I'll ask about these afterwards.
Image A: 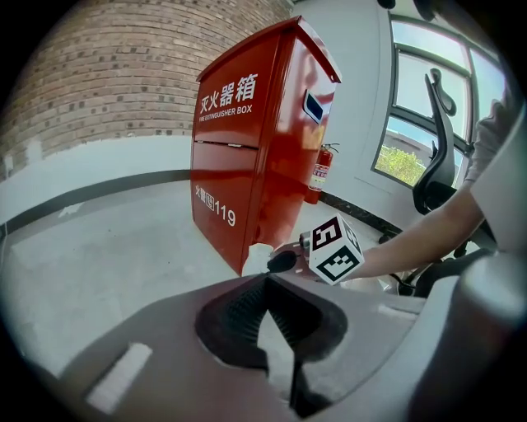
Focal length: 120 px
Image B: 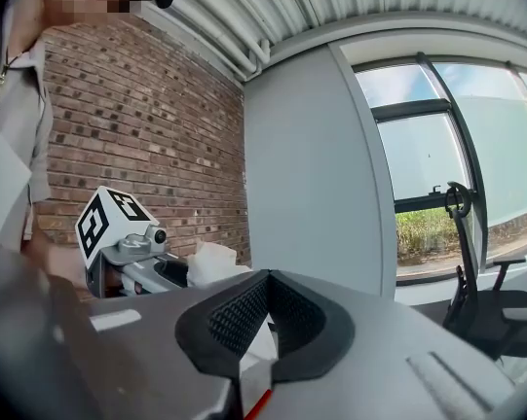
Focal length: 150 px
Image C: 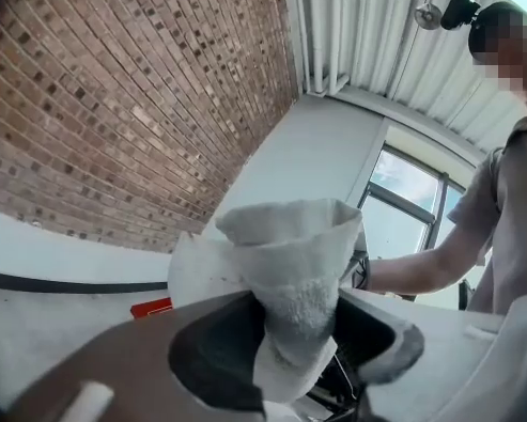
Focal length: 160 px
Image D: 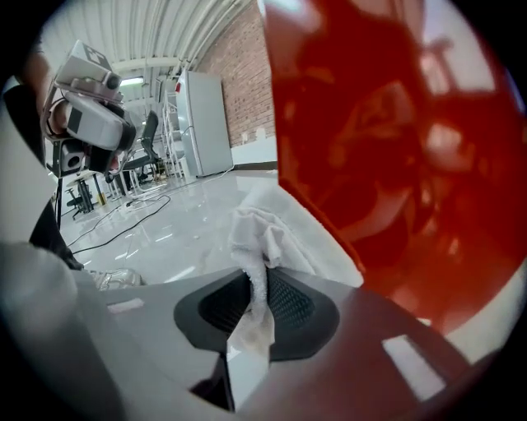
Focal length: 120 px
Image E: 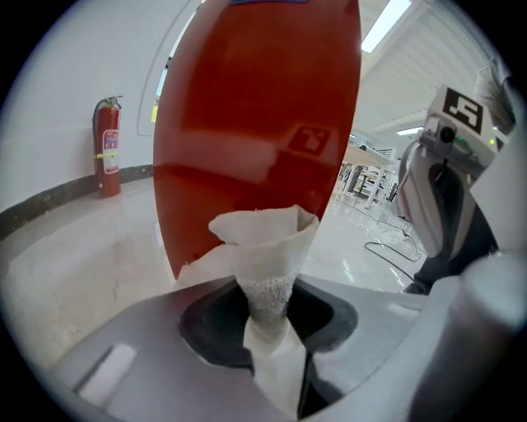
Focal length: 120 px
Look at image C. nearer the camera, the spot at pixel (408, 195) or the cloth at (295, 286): The cloth at (295, 286)
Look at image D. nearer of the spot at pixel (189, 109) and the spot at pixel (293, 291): The spot at pixel (293, 291)
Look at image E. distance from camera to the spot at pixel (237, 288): 2.9 inches
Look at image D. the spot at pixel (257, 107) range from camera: 46.3 inches
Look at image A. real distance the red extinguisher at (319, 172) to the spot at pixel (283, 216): 27.6 inches
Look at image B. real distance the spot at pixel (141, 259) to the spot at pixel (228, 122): 54.2 inches
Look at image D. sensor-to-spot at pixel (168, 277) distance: 7.4 inches
